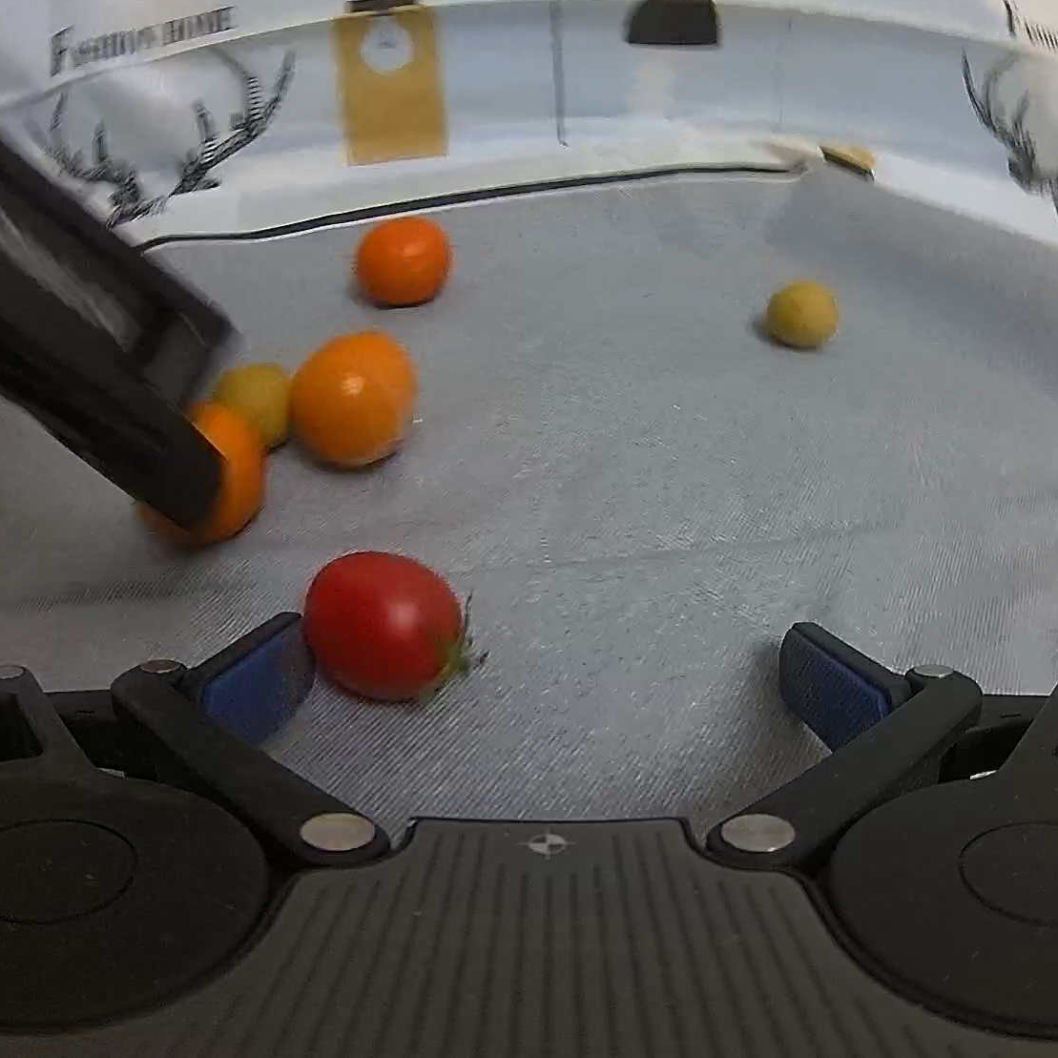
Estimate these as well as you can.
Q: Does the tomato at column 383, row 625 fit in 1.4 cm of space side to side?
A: No.
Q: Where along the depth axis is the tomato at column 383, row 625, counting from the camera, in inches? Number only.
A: 5.3
